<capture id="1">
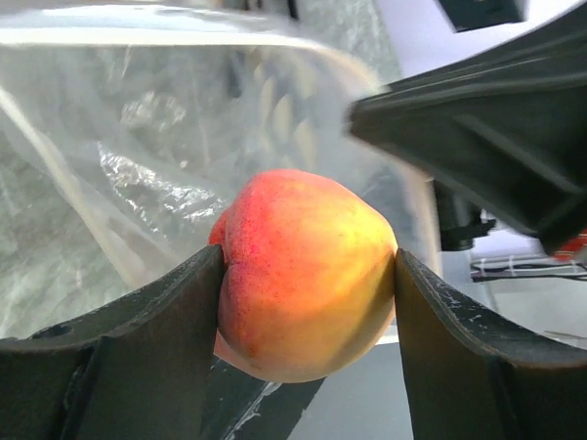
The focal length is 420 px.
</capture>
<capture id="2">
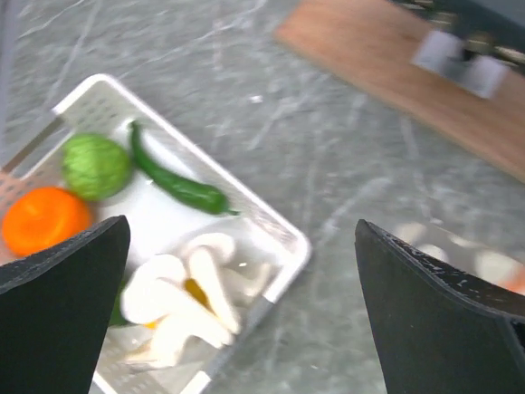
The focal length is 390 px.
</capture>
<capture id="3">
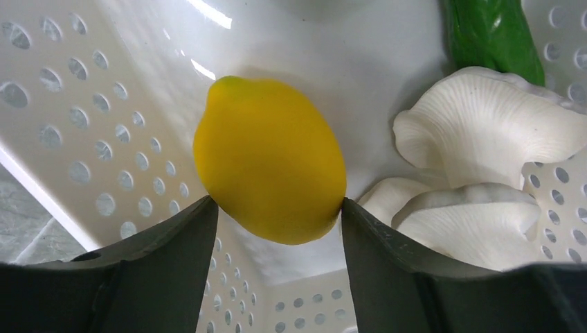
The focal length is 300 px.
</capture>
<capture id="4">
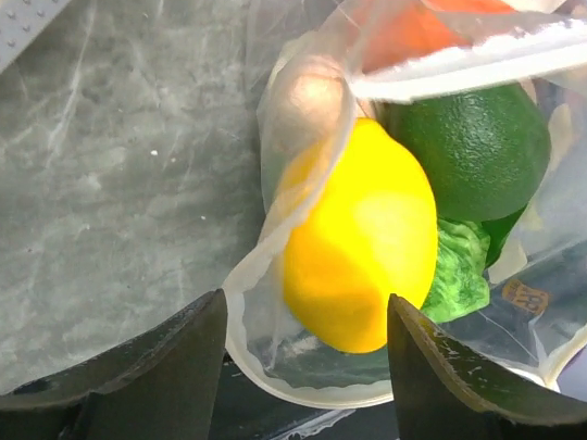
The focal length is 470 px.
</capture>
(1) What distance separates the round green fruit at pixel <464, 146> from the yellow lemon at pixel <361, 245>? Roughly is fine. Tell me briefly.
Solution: Around 6 centimeters.
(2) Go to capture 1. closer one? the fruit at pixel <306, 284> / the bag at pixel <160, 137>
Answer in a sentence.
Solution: The fruit is closer.
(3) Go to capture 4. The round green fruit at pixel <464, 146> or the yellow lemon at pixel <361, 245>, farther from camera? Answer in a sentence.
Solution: It would be the round green fruit.
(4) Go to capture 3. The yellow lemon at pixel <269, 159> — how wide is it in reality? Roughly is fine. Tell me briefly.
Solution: About 7 centimeters, judging by the image.
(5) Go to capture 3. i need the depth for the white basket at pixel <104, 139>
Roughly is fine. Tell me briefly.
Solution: Maybe 11 centimeters.
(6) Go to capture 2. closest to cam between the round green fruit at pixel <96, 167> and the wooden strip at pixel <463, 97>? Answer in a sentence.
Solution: The round green fruit is closest.
